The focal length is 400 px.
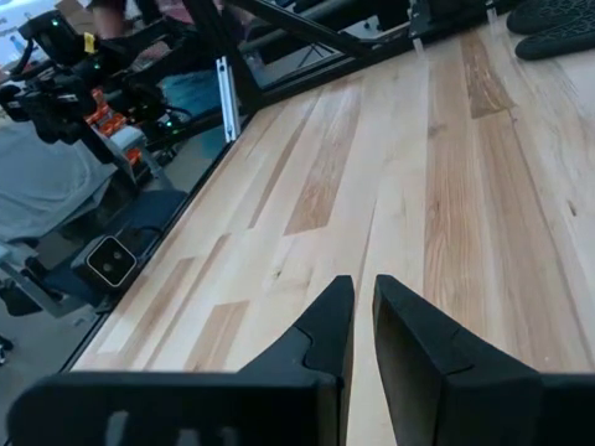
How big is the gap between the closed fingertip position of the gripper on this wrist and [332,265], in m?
0.212

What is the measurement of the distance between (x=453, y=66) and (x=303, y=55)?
454mm

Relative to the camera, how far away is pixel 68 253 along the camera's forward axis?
1.532 metres

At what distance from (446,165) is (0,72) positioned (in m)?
2.988

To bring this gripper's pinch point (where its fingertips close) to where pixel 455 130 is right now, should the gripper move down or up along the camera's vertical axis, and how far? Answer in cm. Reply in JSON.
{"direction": "up", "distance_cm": 10.7}

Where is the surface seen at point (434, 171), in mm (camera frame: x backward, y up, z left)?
(-344, 44, -119)

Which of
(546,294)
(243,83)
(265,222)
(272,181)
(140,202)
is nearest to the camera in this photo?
(546,294)

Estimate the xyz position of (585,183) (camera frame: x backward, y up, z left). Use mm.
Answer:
(-253, 26, -189)

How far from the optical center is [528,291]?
0.219m

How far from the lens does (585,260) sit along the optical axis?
0.703 ft

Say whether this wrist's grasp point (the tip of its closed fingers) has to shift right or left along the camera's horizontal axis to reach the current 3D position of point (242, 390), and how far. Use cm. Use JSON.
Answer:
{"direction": "left", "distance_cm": 2.3}

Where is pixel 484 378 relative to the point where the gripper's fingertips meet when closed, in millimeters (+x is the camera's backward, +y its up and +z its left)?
(52, -3, -9)

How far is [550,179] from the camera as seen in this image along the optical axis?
27.0cm

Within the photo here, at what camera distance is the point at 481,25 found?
0.541 metres

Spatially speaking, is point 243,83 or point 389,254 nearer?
point 389,254

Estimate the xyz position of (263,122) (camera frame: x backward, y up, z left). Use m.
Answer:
(-0.685, 0.169, 0.056)

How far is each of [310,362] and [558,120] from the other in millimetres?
341

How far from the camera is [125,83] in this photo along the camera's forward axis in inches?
30.89

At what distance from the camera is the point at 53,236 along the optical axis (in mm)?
1486

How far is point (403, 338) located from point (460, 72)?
469 millimetres

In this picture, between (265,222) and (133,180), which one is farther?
(133,180)

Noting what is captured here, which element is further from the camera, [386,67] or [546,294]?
[386,67]

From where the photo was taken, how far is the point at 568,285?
209 mm

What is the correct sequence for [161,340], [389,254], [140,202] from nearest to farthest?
1. [389,254]
2. [161,340]
3. [140,202]

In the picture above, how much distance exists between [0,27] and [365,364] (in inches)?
186.22

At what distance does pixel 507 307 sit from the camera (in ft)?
0.718

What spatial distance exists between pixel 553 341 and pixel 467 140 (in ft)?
0.692
